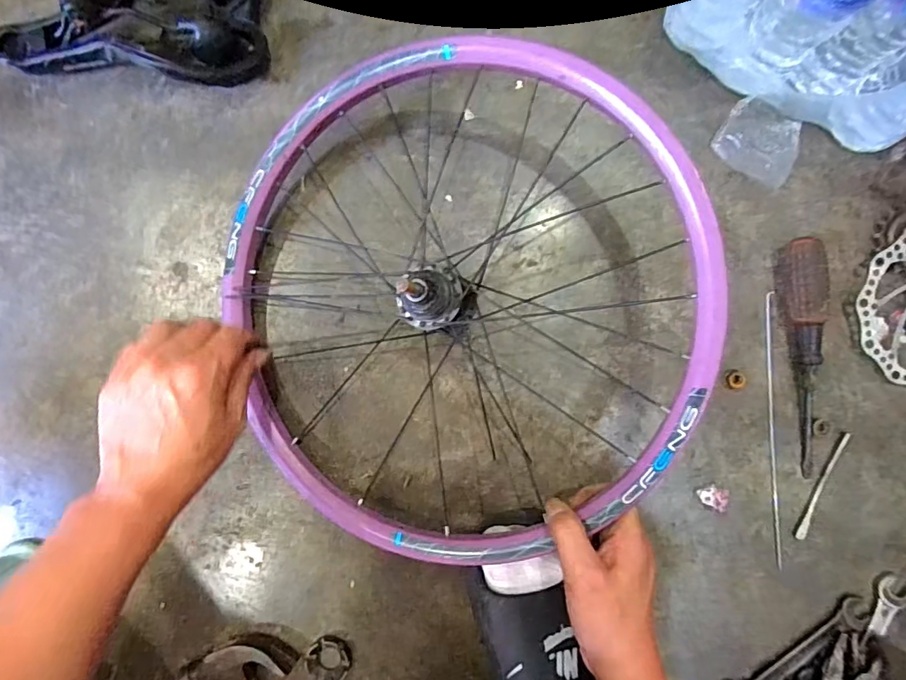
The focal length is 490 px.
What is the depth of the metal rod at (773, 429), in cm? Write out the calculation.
Edges: (768, 293), (777, 568)
Physical span across the view ≈ 25.5 cm
Apparent span = √((777 - 768)² + (568 - 293)²) = 275 px
Depth = focal length · physical span / apparent span = 490 · 25.5 / 275 = 45.4 cm
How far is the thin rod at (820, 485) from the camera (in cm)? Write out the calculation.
Edges: (846, 431), (797, 539)
Physical span across the view ≈ 10.9 cm
Apparent span = √((846 - 797)² + (539 - 431)²) = 119 px
Depth = focal length · physical span / apparent span = 490 · 10.9 / 119 = 44.9 cm
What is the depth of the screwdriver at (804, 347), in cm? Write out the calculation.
Edges: (792, 239), (812, 470)
Physical span across the view ≈ 20.5 cm
Apparent span = √((812 - 792)² + (470 - 239)²) = 232 px
Depth = focal length · physical span / apparent span = 490 · 20.5 / 232 = 43.3 cm
